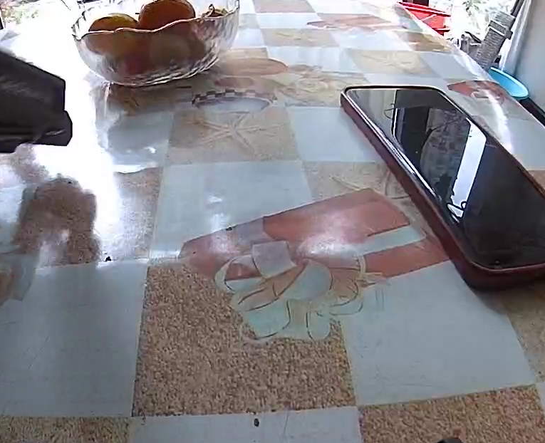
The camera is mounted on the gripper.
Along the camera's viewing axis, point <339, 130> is 9.5in out.
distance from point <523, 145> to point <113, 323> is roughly 10.0in
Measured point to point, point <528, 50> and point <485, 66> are 9.2in apart.
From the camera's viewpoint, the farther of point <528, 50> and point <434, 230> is point <528, 50>.
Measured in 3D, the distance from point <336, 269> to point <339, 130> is 4.3in.
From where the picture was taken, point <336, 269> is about 6.3in away.
